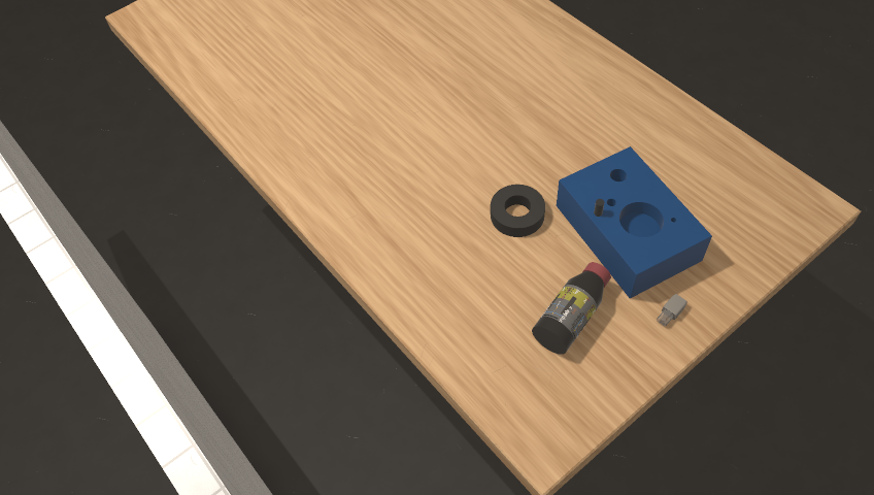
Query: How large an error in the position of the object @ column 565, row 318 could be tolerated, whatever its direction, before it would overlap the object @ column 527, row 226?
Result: 3.3 inches.
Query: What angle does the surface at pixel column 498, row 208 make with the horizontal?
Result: 0 deg.
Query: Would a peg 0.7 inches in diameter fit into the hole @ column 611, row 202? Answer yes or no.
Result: No.
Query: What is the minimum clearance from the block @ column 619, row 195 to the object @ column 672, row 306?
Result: 0.9 inches.
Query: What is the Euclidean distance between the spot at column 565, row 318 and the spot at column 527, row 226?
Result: 5.7 inches.
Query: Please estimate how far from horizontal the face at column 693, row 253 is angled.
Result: 90 deg.
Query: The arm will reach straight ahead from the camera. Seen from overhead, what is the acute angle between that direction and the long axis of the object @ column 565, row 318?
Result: 42 deg.
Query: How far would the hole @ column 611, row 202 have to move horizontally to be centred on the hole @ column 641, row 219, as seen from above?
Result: 1.6 inches.
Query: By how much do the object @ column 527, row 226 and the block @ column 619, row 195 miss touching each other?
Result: 0.7 inches.
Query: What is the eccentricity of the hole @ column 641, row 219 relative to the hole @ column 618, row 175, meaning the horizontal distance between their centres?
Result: 2.7 inches.
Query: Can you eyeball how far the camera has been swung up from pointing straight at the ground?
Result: 34 deg.
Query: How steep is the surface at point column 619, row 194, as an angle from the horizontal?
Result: 1 deg.
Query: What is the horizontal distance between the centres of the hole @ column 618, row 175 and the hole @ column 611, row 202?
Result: 1.6 inches.
